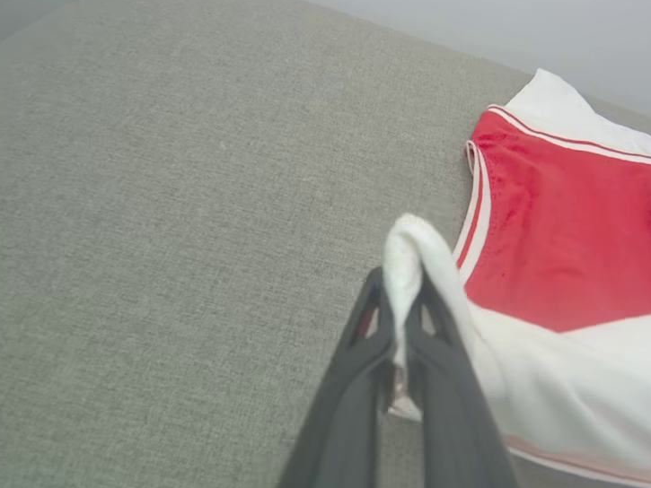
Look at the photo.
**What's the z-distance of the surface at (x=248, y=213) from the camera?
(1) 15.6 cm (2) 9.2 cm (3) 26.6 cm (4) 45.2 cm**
(3) 26.6 cm

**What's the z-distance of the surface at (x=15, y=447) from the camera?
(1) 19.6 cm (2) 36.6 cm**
(1) 19.6 cm

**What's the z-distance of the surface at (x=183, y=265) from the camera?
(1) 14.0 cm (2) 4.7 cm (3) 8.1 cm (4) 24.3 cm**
(4) 24.3 cm

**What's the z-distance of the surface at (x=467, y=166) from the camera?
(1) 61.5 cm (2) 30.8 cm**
(2) 30.8 cm

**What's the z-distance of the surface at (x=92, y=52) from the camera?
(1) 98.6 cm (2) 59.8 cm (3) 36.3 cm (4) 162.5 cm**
(3) 36.3 cm

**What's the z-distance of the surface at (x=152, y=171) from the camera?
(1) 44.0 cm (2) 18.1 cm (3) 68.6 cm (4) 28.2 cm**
(4) 28.2 cm

